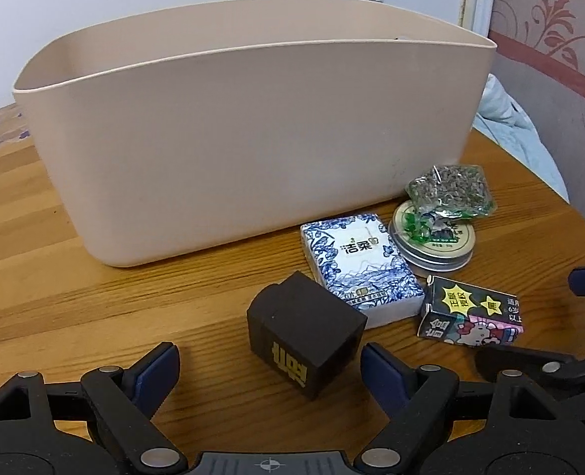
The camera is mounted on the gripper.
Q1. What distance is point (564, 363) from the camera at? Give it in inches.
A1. Somewhere near 4.1 in.

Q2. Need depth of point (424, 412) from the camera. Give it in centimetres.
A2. Roughly 7.5 cm from the viewpoint.

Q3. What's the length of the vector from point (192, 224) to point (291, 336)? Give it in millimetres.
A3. It comes to 85 mm.

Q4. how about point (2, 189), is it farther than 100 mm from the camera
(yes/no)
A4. Yes.

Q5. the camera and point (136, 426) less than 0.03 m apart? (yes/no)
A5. No.

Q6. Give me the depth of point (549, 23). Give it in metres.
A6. Around 0.498 m.

